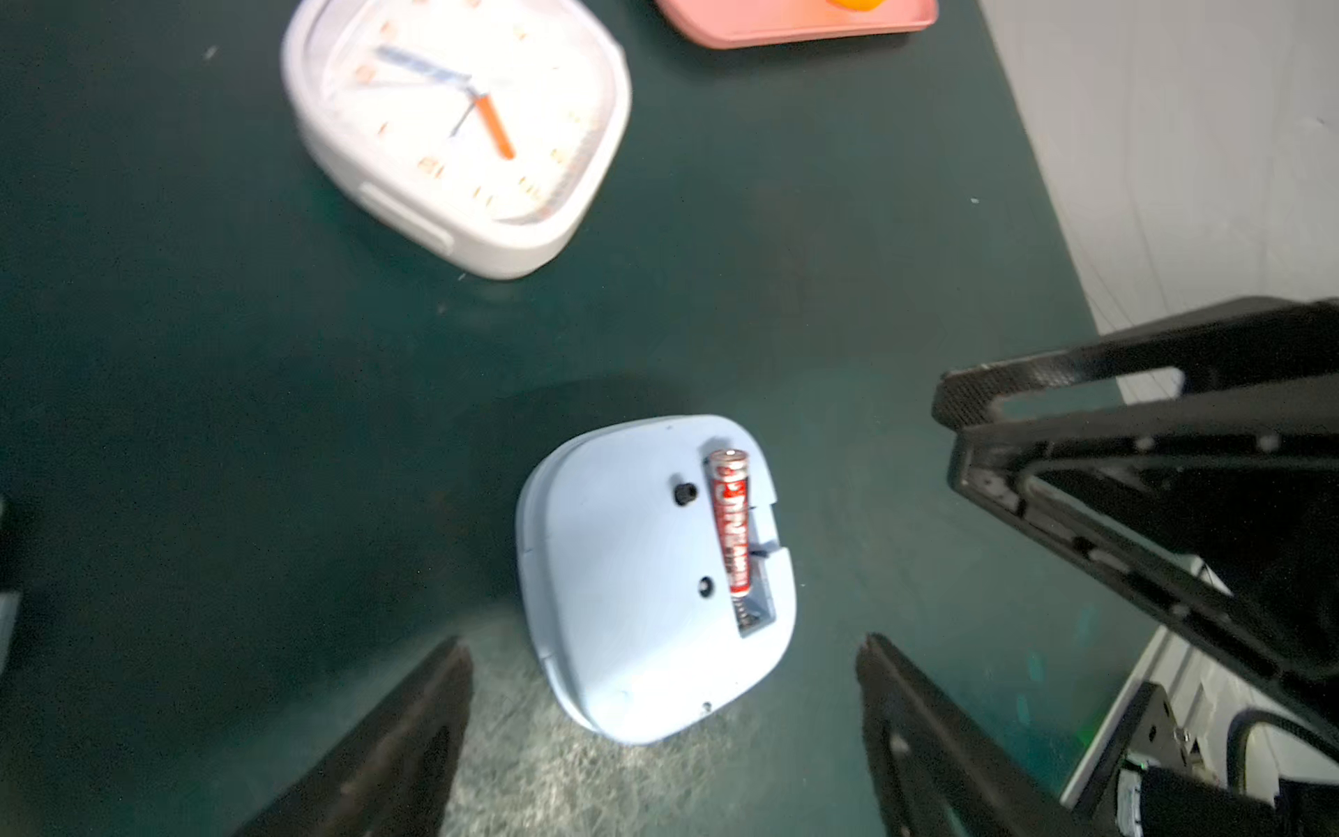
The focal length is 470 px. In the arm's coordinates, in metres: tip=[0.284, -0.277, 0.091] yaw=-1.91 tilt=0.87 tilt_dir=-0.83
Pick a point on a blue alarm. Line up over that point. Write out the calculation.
Blue alarm: at (630, 579)
Where the gripper would land: (594, 638)
Gap right in the image ~ 0.011 m
Gap up in the image ~ 0.013 m
Image right, in the arm's axes = (cos(yaw), sin(yaw)) = (cos(-1.91), sin(-1.91)) = (-0.333, -0.943)
Image up, in the arm's axes = (-sin(yaw), cos(yaw)) = (0.943, -0.333)
Move = gap right * image right + gap up * image up = 0.011 * (-0.333, -0.943) + 0.013 * (0.943, -0.333) = (0.009, -0.015) m
Target = tip + move = (0.284, -0.277) + (0.009, -0.015) = (0.293, -0.292) m
Length of the move = sqrt(0.009**2 + (-0.015)**2) = 0.017 m
Lined up before the move (within 0.02 m)? 0.017 < 0.02, so yes
